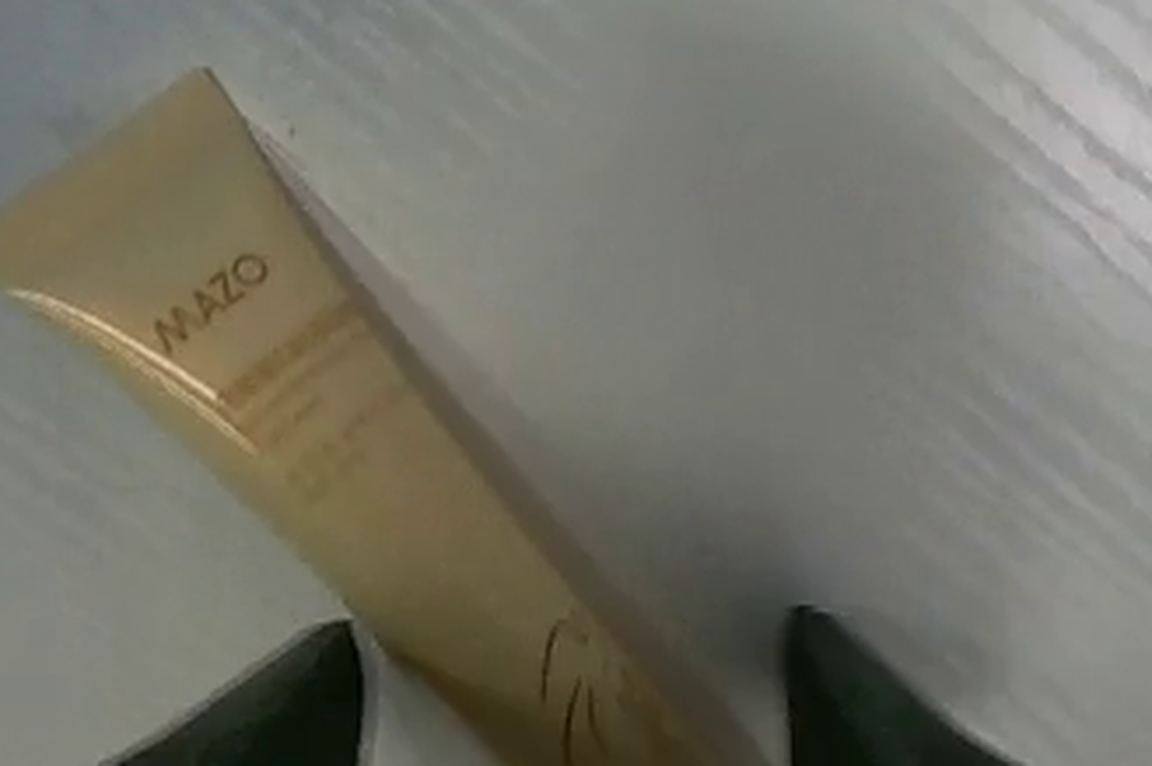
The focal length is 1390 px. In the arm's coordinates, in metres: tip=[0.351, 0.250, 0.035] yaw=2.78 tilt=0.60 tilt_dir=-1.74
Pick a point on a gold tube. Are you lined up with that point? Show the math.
Gold tube: at (169, 250)
Where the gripper would land, going straight down: (574, 640)
Offset right in the image ≈ -0.039 m
Offset up in the image ≈ 0.043 m
Image right, in the arm's axes = (cos(yaw), sin(yaw)) = (cos(2.78), sin(2.78)) = (-0.935, 0.354)
Image up, in the arm's axes = (-sin(yaw), cos(yaw)) = (-0.354, -0.935)
Move = offset right × image right + offset up × image up = -0.039 × (-0.935, 0.354) + 0.043 × (-0.354, -0.935) = (0.021, -0.054) m
Goal = tip + move = (0.351, 0.250) + (0.021, -0.054) = (0.372, 0.196) m
Length of the move = √(0.021² + (-0.054)²) = 0.058 m
Lined up (within 0.02 m)? 0.058 ≥ 0.02, so no
